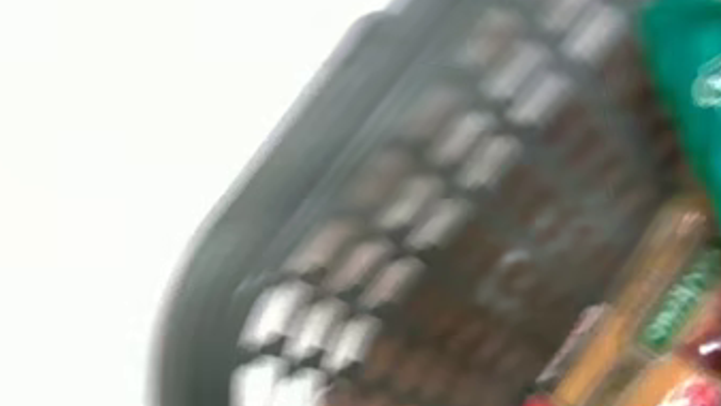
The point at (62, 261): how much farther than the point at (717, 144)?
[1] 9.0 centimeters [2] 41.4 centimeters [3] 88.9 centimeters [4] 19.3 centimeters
4
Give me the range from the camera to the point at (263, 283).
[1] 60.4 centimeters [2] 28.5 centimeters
2
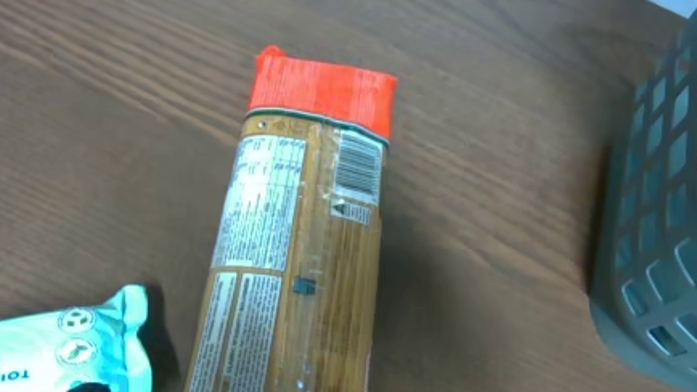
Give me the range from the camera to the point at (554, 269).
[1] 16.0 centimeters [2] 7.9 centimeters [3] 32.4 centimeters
3
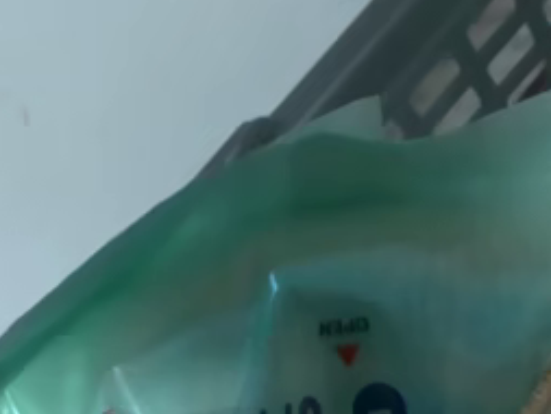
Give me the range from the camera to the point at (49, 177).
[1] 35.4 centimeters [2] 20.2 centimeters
1
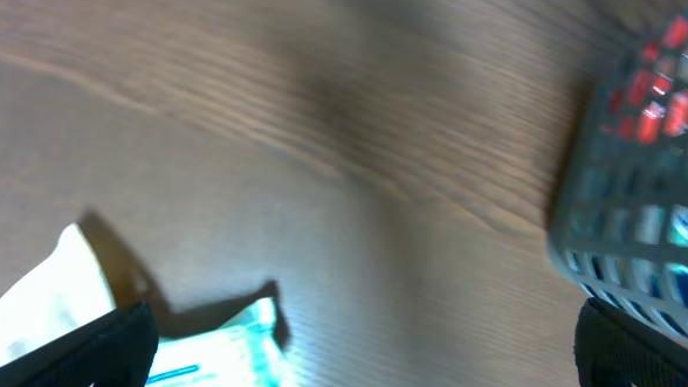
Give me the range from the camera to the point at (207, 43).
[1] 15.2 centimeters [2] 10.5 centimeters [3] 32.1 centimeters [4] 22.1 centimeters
3
